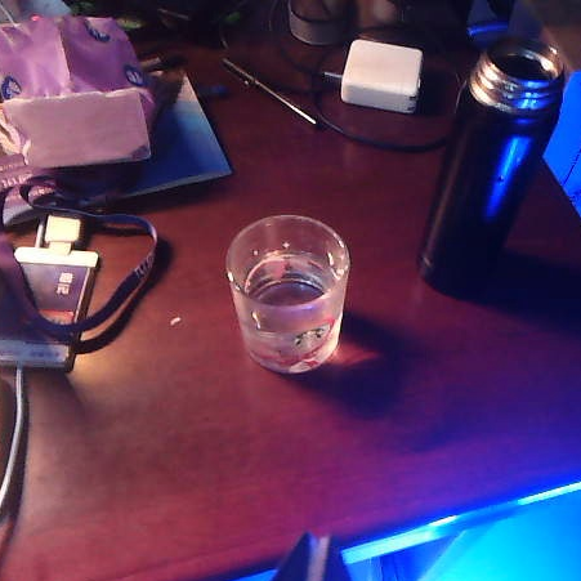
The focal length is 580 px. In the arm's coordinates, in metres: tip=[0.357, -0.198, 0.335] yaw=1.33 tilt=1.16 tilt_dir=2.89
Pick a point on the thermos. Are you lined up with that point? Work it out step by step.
Thermos: pixel (487, 168)
Where the gripper would land if lowered vertically: below the picture
Error right in the picture ~ 0.084 m
Error up in the picture ~ 0.278 m
Picture right, in the arm's axes = (cos(yaw), sin(yaw)) = (cos(1.33), sin(1.33)) = (0.238, 0.971)
Picture up, in the arm's axes = (-sin(yaw), cos(yaw)) = (-0.971, 0.238)
Move = error right * picture right + error up * picture up = 0.084 * (0.238, 0.971) + 0.278 * (-0.971, 0.238) = (-0.250, 0.148) m
Target = tip + move = (0.357, -0.198) + (-0.250, 0.148) = (0.107, -0.050) m
Length of the move = sqrt((-0.250)**2 + 0.148**2) = 0.291 m
Lined up (within 0.02 m)? 0.291 >= 0.02, so no
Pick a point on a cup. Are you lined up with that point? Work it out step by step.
Cup: pixel (287, 295)
Where the gripper would land if lowered vertically: below the picture
Error right in the picture ~ -0.048 m
Error up in the picture ~ 0.243 m
Picture right, in the arm's axes = (cos(yaw), sin(yaw)) = (cos(1.33), sin(1.33)) = (0.238, 0.971)
Picture up, in the arm's axes = (-sin(yaw), cos(yaw)) = (-0.971, 0.238)
Move = error right * picture right + error up * picture up = -0.048 * (0.238, 0.971) + 0.243 * (-0.971, 0.238) = (-0.247, 0.011) m
Target = tip + move = (0.357, -0.198) + (-0.247, 0.011) = (0.110, -0.187) m
Length of the move = sqrt((-0.247)**2 + 0.011**2) = 0.247 m
Lined up (within 0.02 m)? 0.247 >= 0.02, so no
